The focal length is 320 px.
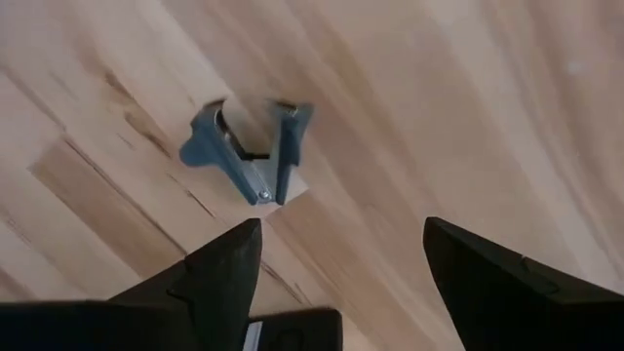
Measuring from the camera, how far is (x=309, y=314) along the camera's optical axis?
0.193 meters

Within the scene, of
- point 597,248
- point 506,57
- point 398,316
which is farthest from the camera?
point 398,316

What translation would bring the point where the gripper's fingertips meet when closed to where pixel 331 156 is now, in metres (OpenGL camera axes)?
(-0.003, 0.028, -0.046)

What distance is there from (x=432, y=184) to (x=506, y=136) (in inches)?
1.52

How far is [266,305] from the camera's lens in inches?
7.78

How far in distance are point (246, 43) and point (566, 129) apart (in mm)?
146

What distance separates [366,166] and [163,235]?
127 mm

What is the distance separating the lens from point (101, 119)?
0.165 m

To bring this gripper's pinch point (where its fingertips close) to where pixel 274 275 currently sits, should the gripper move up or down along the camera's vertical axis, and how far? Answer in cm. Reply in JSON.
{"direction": "down", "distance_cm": 4.1}

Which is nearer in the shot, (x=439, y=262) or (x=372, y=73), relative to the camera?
(x=439, y=262)

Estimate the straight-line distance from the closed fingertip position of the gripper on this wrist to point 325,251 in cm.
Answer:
7.1

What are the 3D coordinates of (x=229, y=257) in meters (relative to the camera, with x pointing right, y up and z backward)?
(-0.021, -0.020, -0.076)

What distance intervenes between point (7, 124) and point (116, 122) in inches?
2.69

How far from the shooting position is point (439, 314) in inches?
7.16

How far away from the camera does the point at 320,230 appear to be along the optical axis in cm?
17.2

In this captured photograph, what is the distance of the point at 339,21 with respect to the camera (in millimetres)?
133

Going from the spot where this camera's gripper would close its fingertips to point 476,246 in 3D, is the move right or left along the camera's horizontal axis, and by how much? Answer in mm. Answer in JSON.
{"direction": "right", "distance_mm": 31}

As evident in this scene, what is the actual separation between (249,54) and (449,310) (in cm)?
12.8

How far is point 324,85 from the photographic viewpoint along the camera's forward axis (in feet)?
0.471

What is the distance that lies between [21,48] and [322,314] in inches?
8.43

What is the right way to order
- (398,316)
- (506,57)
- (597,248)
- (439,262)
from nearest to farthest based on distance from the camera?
(439,262), (506,57), (597,248), (398,316)

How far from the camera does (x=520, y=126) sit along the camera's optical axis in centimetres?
13.8

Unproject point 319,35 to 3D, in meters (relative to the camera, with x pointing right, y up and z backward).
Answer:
(0.001, 0.061, -0.136)

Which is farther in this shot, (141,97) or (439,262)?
(141,97)

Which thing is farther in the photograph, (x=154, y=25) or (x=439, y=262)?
(x=154, y=25)

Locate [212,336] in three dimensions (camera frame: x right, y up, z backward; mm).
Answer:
(-23, -35, -68)

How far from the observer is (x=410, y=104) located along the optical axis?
0.463ft
